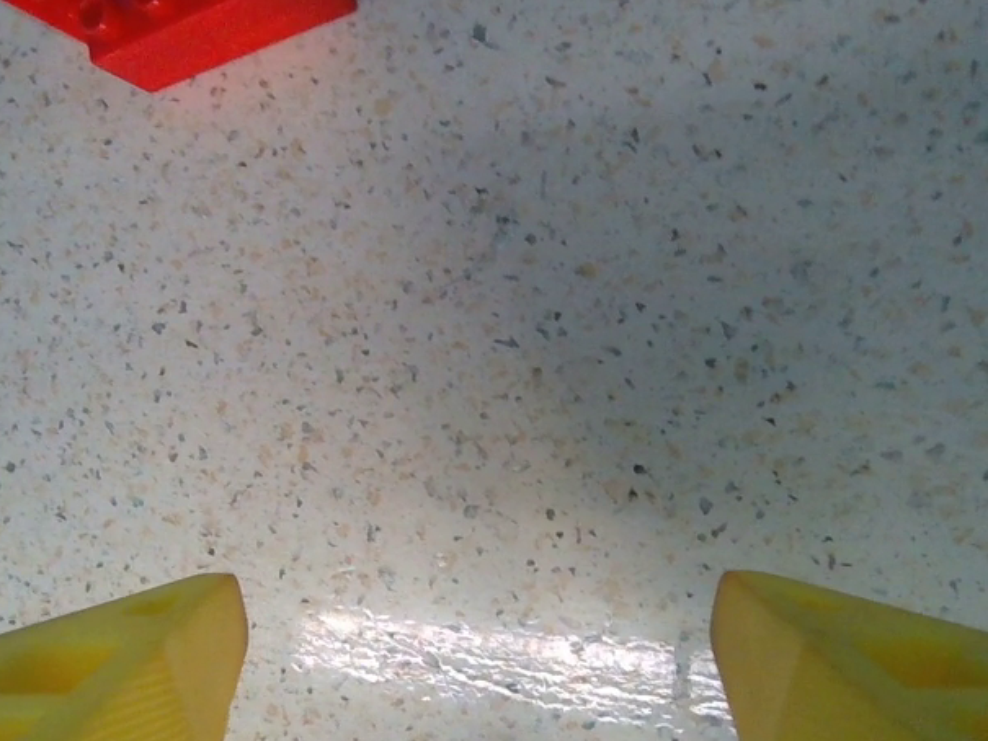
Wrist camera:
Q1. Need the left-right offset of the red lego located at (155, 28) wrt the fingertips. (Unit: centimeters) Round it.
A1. For the red lego located at (155, 28): 7 centimeters to the left.

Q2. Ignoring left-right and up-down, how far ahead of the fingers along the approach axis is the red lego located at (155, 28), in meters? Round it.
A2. 0.10 meters forward.

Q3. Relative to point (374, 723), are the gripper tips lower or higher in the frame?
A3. In the frame, the gripper tips appear higher than point (374, 723).

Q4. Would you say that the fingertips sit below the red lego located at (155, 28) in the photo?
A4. Yes.

